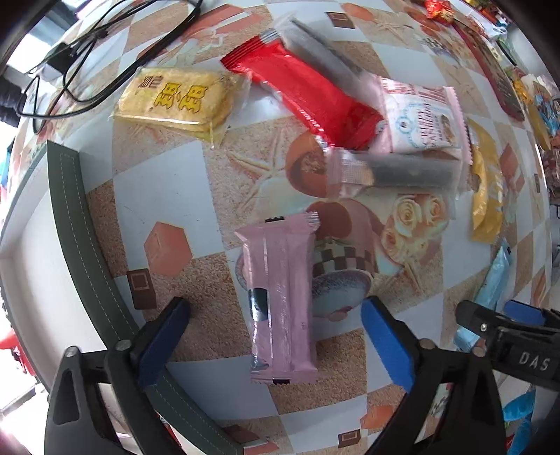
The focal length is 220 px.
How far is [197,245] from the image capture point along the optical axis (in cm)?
11.6

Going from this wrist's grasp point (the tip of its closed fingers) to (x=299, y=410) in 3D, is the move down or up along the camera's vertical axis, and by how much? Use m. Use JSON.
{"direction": "down", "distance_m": 0.095}

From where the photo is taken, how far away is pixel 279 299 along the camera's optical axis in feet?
0.301

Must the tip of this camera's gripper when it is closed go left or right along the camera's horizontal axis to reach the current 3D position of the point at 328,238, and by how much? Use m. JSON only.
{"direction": "right", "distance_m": 0.028}

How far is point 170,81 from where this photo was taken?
0.310 feet

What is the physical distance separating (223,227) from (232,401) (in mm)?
127

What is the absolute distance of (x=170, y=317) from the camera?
8.8 cm

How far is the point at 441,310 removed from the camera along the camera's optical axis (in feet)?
0.384

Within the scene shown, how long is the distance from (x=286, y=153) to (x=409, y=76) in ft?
0.421

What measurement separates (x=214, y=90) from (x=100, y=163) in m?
0.101

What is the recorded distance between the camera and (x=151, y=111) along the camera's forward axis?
97 millimetres

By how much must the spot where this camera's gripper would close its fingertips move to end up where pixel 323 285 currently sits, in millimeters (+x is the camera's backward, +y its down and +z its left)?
(16, -9, -27)

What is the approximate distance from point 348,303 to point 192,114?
0.139m

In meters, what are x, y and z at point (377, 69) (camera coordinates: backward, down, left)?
(-0.109, -0.124, -0.075)

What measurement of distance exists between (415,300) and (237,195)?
130 millimetres

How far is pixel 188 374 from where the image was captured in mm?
122

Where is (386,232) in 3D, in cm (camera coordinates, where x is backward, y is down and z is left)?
(-11.5, -0.3, -6.5)

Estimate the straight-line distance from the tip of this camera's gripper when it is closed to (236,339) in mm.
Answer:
38

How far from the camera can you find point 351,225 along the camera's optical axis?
0.115 metres

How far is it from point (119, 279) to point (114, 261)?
0.013 m

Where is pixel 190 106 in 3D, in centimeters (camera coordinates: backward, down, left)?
(-9.7, -7.3, 4.7)

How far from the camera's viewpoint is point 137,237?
116mm
